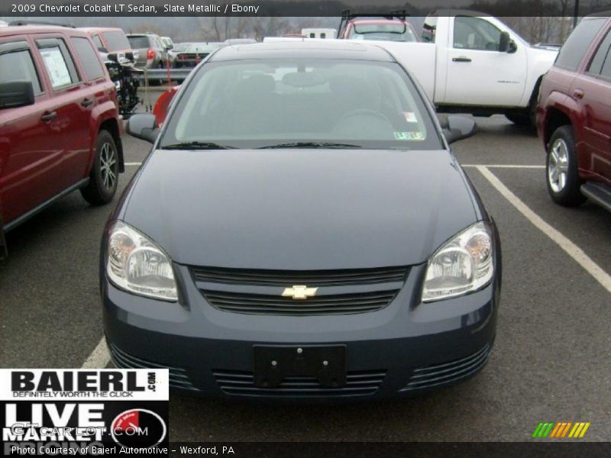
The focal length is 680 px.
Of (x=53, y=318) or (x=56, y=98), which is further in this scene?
(x=56, y=98)

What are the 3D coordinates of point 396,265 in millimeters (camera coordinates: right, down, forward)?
(357, 143, 2686)

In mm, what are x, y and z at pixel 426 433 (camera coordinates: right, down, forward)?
(518, 874, 2910)

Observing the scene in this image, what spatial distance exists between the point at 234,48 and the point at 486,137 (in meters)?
7.06

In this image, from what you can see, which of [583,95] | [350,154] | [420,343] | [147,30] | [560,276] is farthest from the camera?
[147,30]

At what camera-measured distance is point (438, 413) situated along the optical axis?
3.06m

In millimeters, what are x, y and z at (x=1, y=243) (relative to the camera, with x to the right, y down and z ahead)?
(-1887, 88, 4227)

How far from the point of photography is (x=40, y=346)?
3.63m

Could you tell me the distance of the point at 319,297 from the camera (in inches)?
103

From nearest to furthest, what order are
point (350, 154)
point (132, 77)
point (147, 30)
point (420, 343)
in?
point (420, 343)
point (350, 154)
point (132, 77)
point (147, 30)

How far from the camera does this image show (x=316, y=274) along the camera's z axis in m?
2.64

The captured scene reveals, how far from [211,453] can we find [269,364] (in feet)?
1.69

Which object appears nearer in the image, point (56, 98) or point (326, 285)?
point (326, 285)

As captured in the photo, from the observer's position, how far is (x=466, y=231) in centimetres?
289

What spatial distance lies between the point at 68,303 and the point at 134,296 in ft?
5.49

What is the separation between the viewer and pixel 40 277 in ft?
15.5

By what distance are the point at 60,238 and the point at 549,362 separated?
154 inches

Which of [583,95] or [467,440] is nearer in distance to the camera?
[467,440]

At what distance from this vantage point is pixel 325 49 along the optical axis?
457 cm

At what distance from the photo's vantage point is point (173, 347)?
2609 millimetres

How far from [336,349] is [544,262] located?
2932 millimetres

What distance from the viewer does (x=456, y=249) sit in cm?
282

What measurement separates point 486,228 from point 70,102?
13.0 ft
